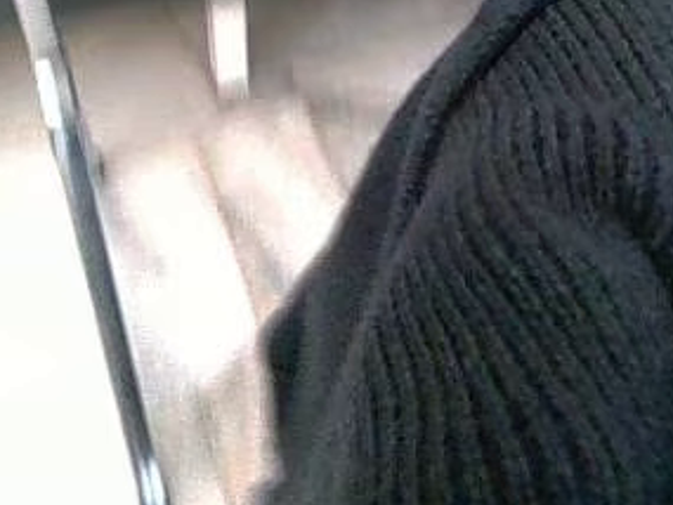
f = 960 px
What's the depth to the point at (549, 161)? approx. 6 centimeters
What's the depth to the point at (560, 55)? approx. 6 centimeters
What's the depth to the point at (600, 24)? approx. 6 centimeters
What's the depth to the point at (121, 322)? approx. 74 centimeters
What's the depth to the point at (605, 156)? approx. 6 centimeters
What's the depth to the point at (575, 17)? approx. 7 centimeters
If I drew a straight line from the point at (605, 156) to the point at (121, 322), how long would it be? approx. 70 centimeters
